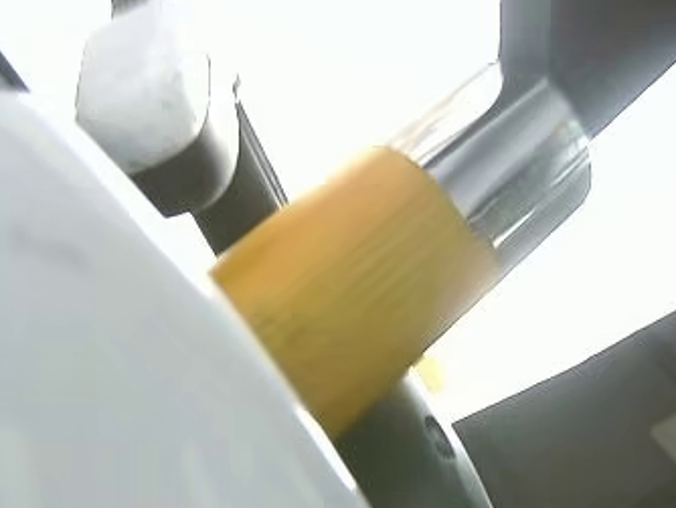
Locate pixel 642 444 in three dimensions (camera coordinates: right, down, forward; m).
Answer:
(0.998, 0.618, 2.073)

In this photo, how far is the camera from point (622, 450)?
2079 mm

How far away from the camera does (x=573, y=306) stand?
0.727 metres

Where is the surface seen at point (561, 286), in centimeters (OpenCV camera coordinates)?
(23.5, 3.4, 69.5)

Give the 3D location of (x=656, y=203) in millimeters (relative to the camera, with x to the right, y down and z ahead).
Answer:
(317, -51, 657)

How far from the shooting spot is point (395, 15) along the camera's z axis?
43.7 centimetres

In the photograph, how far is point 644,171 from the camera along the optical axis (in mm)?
620

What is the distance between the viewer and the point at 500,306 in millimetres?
686

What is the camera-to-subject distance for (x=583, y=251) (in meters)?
0.670

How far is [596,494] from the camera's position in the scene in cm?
206.2

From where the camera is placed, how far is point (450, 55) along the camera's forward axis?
0.470 metres

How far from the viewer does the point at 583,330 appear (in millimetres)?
761
